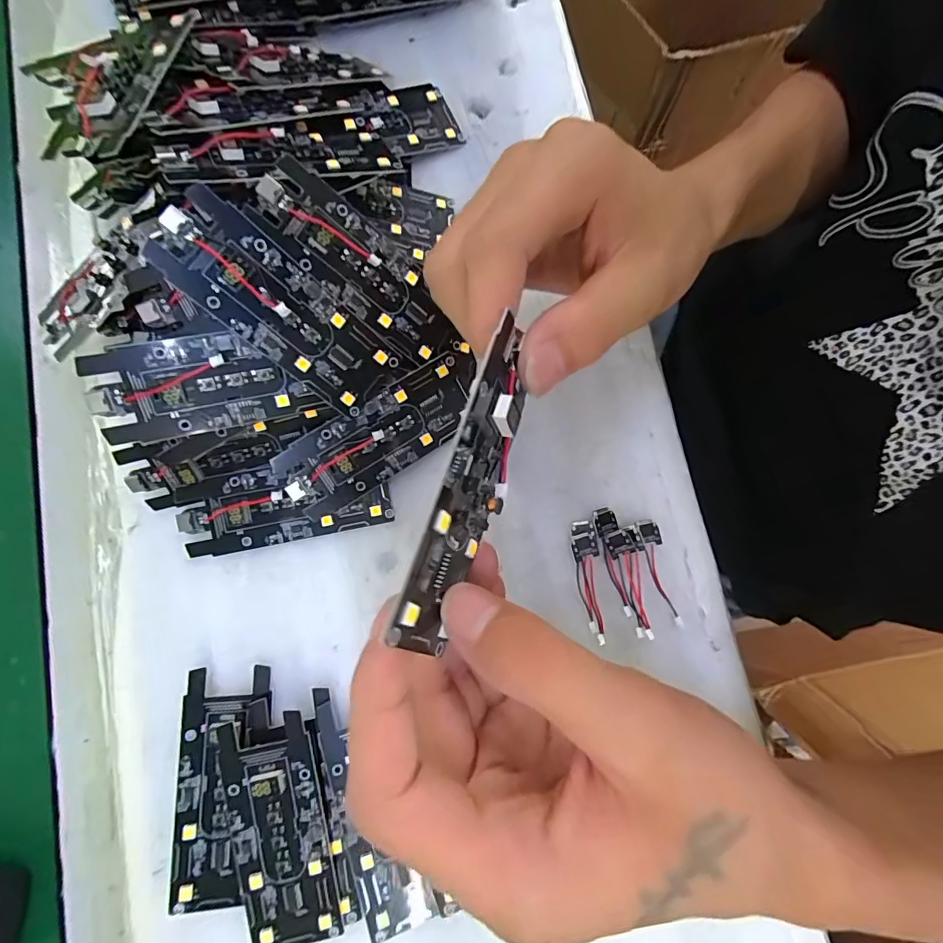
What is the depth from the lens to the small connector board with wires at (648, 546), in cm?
22.7
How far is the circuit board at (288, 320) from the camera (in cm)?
19.7
